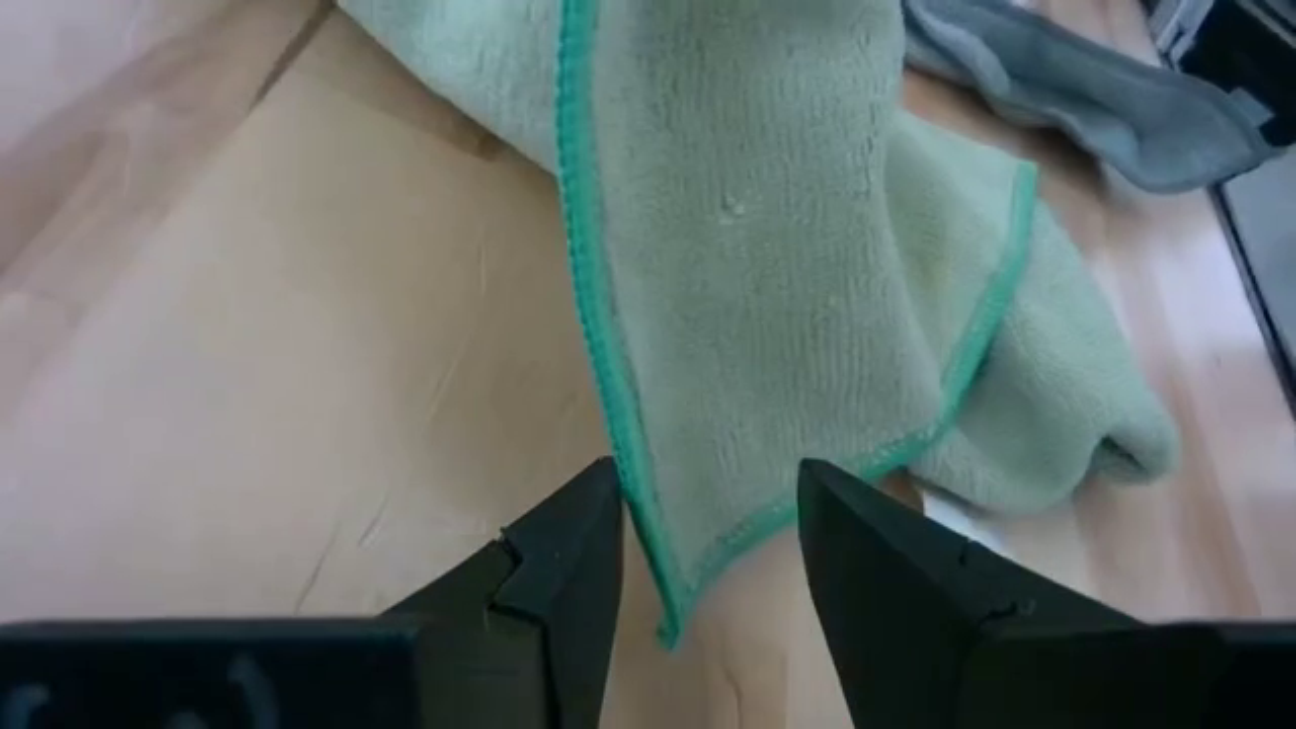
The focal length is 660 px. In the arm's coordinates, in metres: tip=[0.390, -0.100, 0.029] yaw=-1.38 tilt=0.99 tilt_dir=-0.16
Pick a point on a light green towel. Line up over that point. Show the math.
Light green towel: pixel (843, 310)
Going straight down, the gripper lands at: (668, 514)
Error right in the image: about 0.026 m
Error up in the image: about 0.038 m
Image right, in the arm's axes = (cos(yaw), sin(yaw)) = (cos(-1.38), sin(-1.38)) = (0.190, -0.982)
Image up, in the arm's axes = (-sin(yaw), cos(yaw)) = (0.982, 0.190)
Move = error right * image right + error up * image up = 0.026 * (0.190, -0.982) + 0.038 * (0.982, 0.190) = (0.042, -0.018) m
New position = tip + move = (0.390, -0.100) + (0.042, -0.018) = (0.432, -0.118) m
Distance to move = sqrt(0.042^2 + (-0.018)^2) = 0.046 m
Lined up before the move (within 0.02 m)? 0.046 >= 0.02, so no
